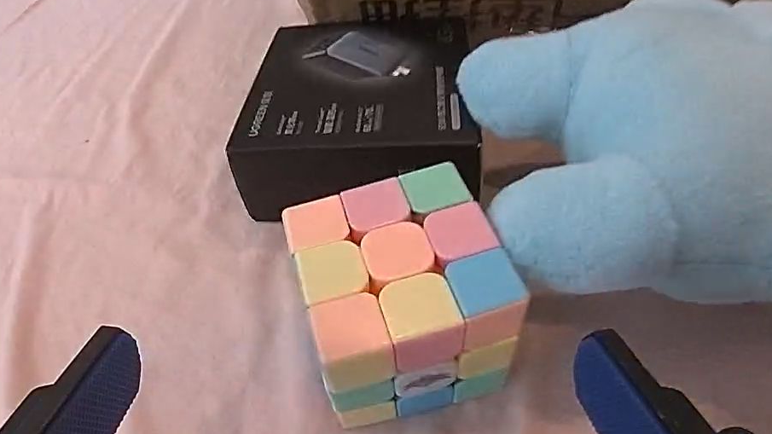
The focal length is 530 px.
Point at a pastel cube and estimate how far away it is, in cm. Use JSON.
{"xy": [406, 292], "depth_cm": 12.0}
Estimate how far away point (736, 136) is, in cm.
9.2
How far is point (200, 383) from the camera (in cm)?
17.2
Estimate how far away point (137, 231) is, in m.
0.231
